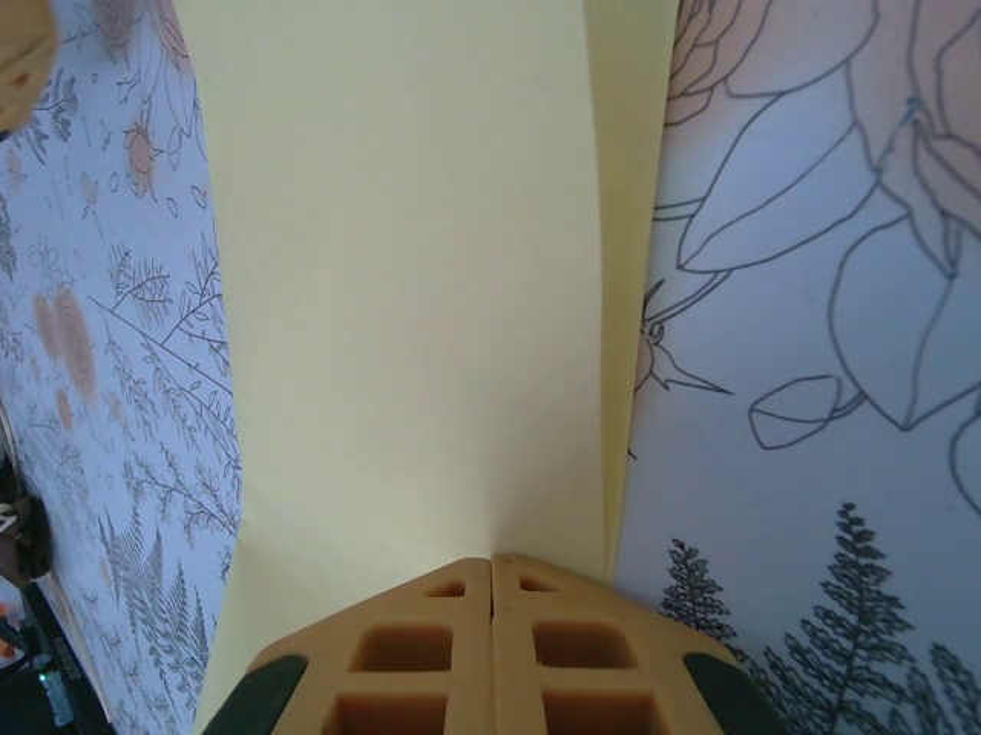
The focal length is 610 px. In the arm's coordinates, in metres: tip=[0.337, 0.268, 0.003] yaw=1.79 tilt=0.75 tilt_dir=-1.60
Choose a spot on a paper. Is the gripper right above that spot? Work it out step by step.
Paper: pixel (399, 291)
Going straight down, the gripper lands at: (497, 585)
Gap right in the picture ≈ -0.019 m
Gap up in the picture ≈ 0.044 m
Picture right, in the arm's axes = (cos(yaw), sin(yaw)) = (cos(1.79), sin(1.79)) = (-0.217, 0.976)
Picture up, in the arm's axes = (-sin(yaw), cos(yaw)) = (-0.976, -0.217)
Move = gap right * picture right + gap up * picture up = -0.019 * (-0.217, 0.976) + 0.044 * (-0.976, -0.217) = (-0.039, -0.028) m
Goal = tip + move = (0.337, 0.268) + (-0.039, -0.028) = (0.298, 0.240) m
Length of the move = sqrt((-0.039)^2 + (-0.028)^2) = 0.048 m
Lined up (within 0.02 m)? 0.048 >= 0.02, so no
